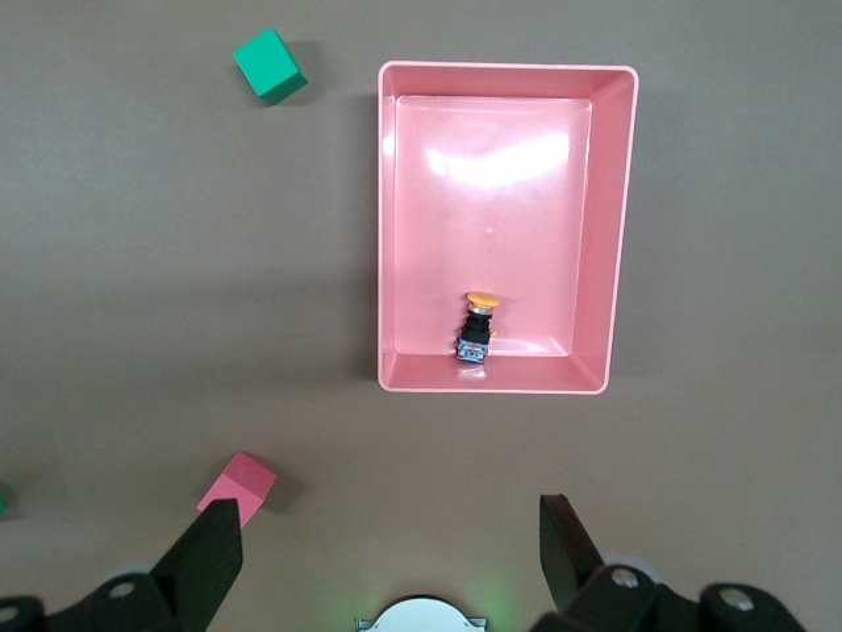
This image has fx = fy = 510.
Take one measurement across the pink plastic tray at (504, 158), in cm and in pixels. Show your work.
True span ≈ 32.5 cm
Edges: (501, 392), (508, 65)
Span in pixels = √((508 - 501)² + (392 - 65)²) = 327 px
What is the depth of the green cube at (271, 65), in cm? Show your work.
True span ≈ 4.8 cm
Edges: (249, 80), (289, 55)
Span in pixels = √((289 - 249)² + (80 - 55)²) = 47 px
Depth = focal length · true span / span in pixels = 510 · 4.8 / 47 = 52.1 cm
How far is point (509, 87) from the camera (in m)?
0.53
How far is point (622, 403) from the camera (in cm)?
64.2
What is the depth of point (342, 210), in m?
0.59
